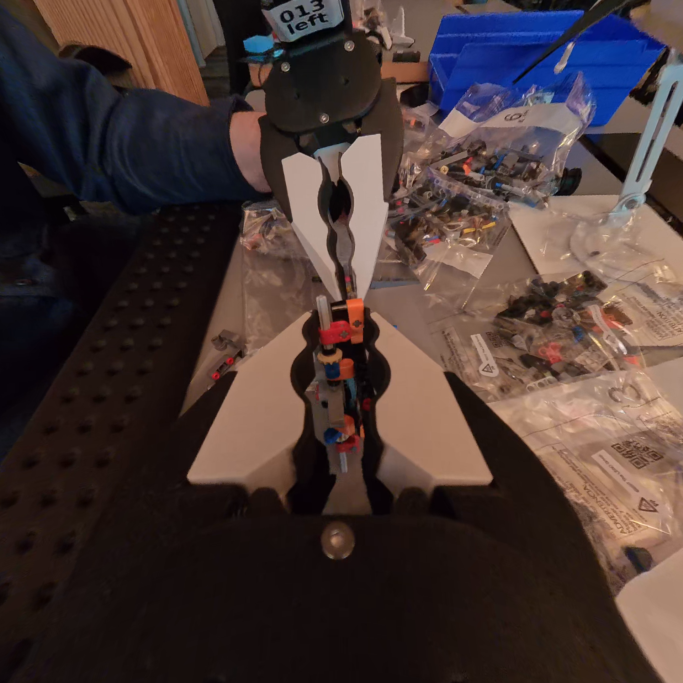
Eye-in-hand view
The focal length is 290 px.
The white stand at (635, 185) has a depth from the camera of 0.307 meters.
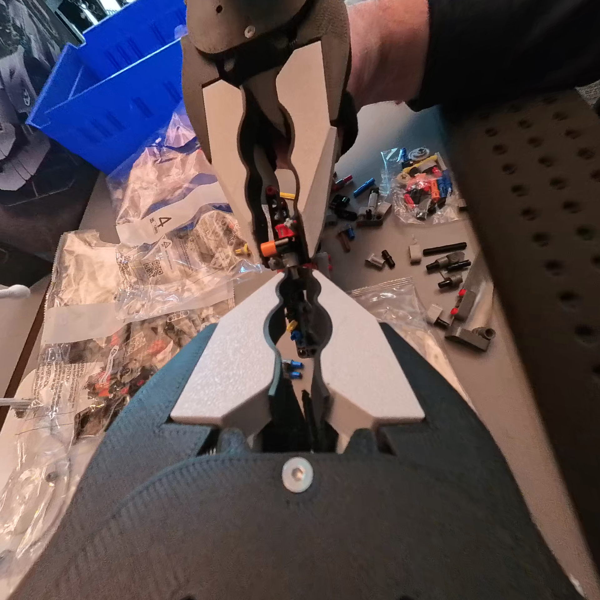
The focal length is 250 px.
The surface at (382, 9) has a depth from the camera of 0.177 meters.
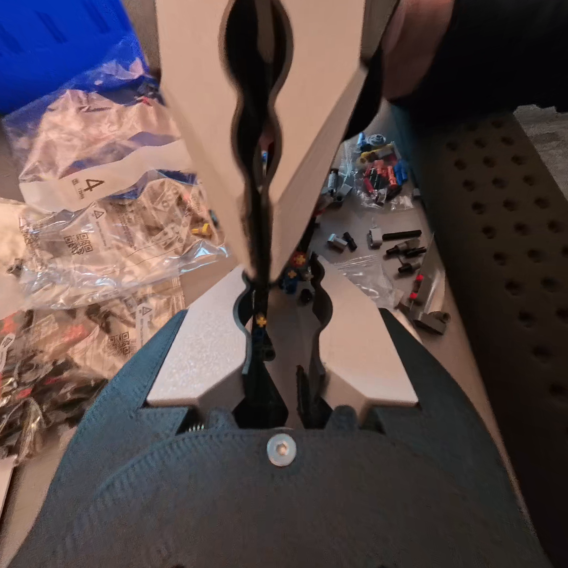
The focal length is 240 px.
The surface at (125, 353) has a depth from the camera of 0.178 meters.
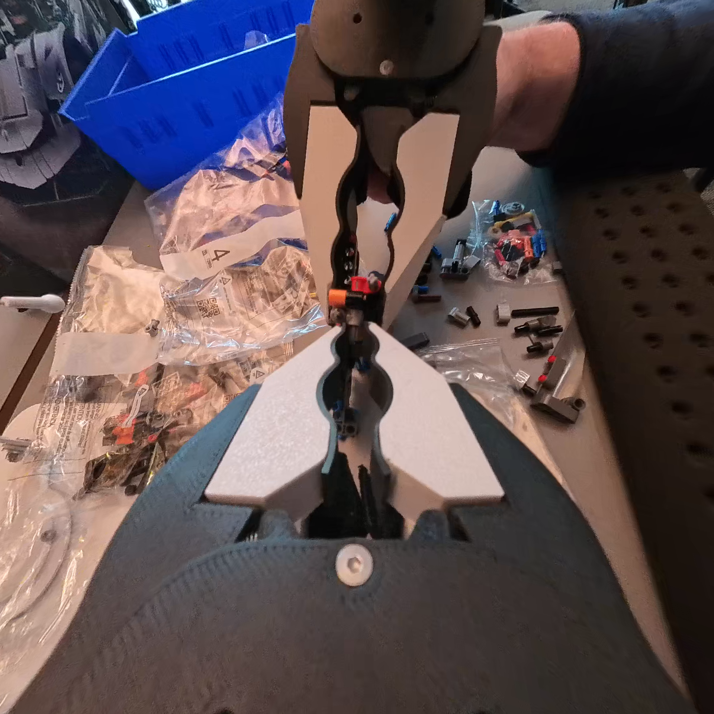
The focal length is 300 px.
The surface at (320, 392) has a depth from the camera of 0.092 meters.
